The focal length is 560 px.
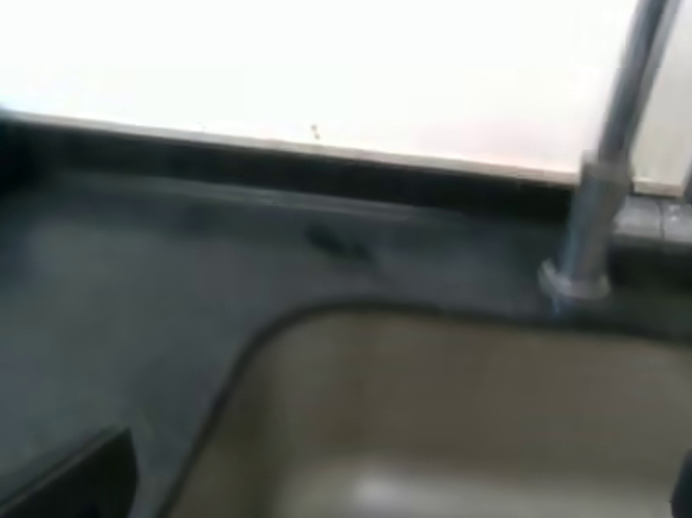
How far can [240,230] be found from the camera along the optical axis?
1.472ft

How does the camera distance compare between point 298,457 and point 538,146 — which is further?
point 538,146

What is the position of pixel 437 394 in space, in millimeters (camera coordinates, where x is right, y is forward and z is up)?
(56, 333, -83)

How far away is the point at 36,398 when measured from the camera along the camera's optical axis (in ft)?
0.991

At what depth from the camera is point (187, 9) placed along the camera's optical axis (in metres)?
0.446

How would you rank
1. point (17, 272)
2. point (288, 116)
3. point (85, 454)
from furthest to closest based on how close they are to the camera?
point (288, 116)
point (17, 272)
point (85, 454)

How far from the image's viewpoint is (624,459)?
32.8cm

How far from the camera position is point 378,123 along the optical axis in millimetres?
463

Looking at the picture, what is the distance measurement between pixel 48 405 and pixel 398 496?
193 millimetres

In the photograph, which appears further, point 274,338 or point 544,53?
point 544,53

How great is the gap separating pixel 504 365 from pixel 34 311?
29.2 cm

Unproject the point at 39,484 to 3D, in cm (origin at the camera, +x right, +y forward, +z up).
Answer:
(-4.2, 8.0, -3.1)

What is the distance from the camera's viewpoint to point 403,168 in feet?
1.505

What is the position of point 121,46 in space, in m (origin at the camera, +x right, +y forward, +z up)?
(-0.179, 0.472, 0.171)

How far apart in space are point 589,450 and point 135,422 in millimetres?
263

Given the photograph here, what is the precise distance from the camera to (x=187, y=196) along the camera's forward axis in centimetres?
49.7

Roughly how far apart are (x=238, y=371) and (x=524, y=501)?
18.4cm

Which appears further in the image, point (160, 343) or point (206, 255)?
point (206, 255)

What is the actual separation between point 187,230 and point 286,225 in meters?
0.075

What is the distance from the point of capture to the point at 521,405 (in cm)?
34.0

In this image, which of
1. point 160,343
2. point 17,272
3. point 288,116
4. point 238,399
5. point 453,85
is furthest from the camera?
point 288,116

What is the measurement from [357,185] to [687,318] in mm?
274

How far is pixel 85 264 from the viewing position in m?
0.408
